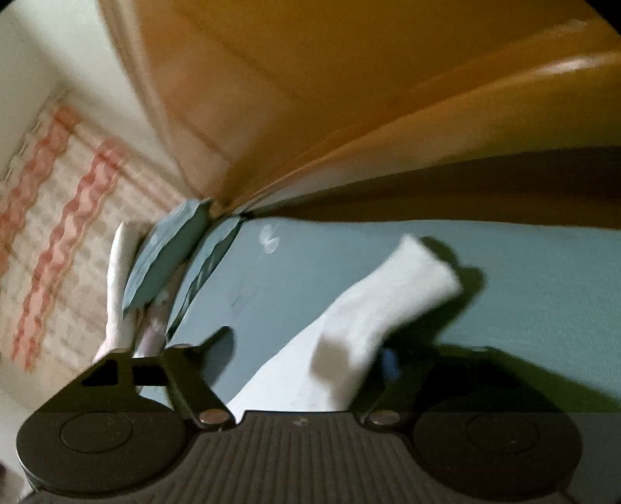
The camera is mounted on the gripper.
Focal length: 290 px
**Determine whether the spot at [82, 358] or the spot at [244, 47] is closer to the camera.**
The spot at [244, 47] is closer.

**Is the camera more than 300 cm away from the patterned curtain at [58, 213]? (Y/N)**
N

**Which of these two is further from the camera: the spot at [429, 304], the spot at [129, 473]?**
Looks like the spot at [429, 304].

